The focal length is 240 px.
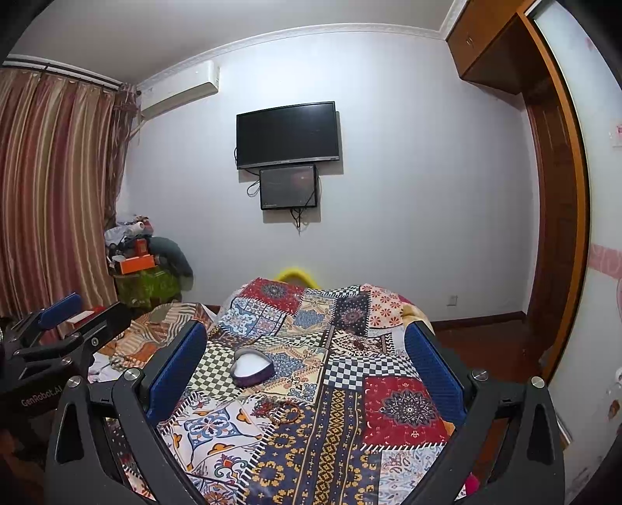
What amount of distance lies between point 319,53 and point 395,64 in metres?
0.597

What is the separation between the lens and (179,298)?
6.384 ft

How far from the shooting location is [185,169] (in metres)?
1.747

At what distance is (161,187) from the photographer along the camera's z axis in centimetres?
181.7

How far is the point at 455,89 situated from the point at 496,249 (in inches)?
51.62

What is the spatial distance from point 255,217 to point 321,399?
1488 mm

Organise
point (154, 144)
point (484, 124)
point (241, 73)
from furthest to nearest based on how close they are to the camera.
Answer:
1. point (154, 144)
2. point (241, 73)
3. point (484, 124)

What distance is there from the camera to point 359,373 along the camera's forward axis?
0.488 metres

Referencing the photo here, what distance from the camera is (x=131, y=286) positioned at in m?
1.506

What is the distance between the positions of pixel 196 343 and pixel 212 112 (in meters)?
2.080

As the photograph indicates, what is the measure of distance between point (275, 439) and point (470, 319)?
1963 millimetres

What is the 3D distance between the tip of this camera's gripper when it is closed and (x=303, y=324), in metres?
0.761

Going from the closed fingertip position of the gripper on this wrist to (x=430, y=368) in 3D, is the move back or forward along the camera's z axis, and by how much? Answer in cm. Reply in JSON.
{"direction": "back", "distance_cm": 4.7}

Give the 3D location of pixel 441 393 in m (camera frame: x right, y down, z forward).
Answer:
(0.053, 0.053, 0.070)

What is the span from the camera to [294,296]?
101.3 centimetres

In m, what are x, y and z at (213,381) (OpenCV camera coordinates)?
(-0.205, 0.285, 0.470)

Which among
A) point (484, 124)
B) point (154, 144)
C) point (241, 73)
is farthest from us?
point (154, 144)

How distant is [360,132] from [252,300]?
1.321 metres

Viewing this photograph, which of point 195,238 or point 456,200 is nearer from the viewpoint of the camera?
point 456,200

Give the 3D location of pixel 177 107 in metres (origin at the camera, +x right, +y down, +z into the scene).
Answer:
(-1.149, -1.362, 1.658)

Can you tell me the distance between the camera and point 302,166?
60.09 inches

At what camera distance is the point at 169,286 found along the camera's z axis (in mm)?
1765

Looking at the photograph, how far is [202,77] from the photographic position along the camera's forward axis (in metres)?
1.429

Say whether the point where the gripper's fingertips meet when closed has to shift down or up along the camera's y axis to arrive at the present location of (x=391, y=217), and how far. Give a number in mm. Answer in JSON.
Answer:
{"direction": "up", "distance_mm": 309}

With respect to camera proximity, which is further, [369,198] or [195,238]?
[195,238]

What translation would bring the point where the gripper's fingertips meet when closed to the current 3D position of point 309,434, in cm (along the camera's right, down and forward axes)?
(0.9, 23.6, 16.5)
